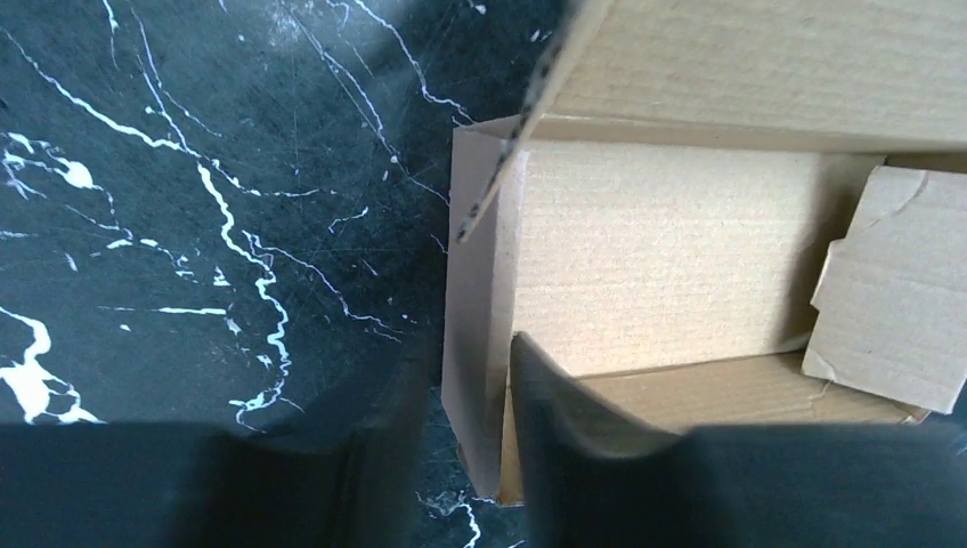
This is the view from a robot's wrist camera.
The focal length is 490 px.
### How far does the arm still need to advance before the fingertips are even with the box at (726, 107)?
approx. 2.0 cm

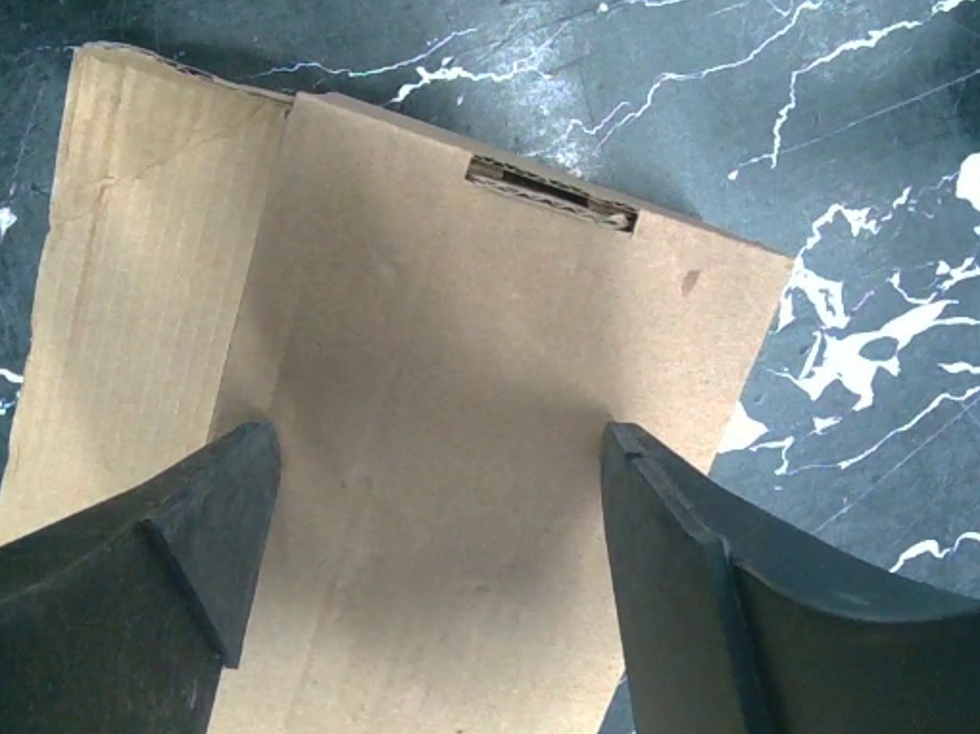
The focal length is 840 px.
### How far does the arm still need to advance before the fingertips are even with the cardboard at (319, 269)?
approx. 1.8 cm

